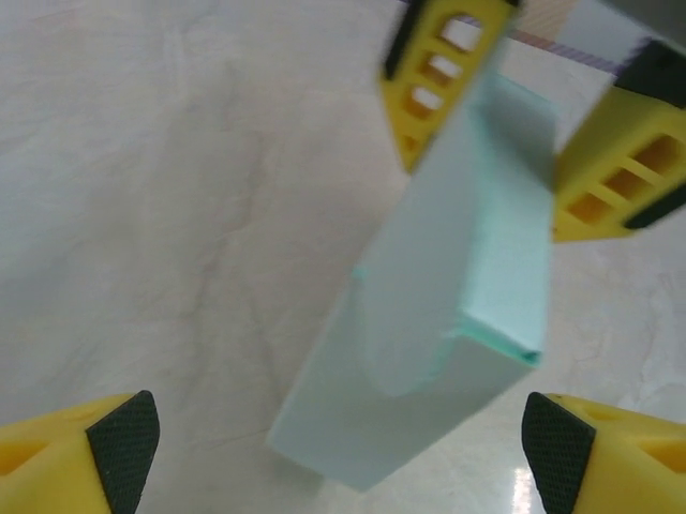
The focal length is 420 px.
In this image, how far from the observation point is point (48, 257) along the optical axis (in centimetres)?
21.3

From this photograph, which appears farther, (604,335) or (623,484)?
(604,335)

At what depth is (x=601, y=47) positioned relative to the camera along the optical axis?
1.702 ft

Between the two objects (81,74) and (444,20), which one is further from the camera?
(81,74)

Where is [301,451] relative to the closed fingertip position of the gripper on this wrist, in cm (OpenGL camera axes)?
(-1.3, -3.4, -5.6)

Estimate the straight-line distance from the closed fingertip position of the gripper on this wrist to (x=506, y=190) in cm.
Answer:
7.2

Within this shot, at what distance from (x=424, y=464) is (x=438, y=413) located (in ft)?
0.312

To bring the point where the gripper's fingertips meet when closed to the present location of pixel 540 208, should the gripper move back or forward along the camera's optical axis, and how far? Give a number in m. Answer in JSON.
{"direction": "forward", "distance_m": 0.022}

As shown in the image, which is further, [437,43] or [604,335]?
[604,335]

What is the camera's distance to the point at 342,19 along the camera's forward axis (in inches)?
17.06

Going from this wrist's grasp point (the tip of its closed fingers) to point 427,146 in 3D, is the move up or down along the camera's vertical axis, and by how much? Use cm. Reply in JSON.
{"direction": "up", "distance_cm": 7.1}

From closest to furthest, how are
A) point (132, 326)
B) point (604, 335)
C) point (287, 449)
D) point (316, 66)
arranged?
point (287, 449) → point (132, 326) → point (604, 335) → point (316, 66)

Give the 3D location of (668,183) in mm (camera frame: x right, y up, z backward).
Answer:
(87, 20, -110)

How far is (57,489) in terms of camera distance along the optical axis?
0.062 meters

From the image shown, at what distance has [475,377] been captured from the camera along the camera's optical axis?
0.091 metres

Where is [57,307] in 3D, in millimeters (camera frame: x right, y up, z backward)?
(-133, -24, -198)

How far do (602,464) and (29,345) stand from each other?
0.216m

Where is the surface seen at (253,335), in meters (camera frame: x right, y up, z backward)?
(-0.041, -0.038, -0.207)

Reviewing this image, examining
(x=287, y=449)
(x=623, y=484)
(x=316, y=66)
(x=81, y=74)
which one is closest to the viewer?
(x=623, y=484)

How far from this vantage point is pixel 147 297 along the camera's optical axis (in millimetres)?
210

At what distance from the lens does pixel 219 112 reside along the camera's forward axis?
30.7cm

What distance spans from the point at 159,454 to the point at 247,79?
0.281 meters

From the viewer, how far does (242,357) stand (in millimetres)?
200

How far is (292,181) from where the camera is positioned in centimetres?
27.6

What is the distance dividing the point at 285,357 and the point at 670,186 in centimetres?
16.1

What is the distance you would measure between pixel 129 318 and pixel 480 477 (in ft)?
0.583

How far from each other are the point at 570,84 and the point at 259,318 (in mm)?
418
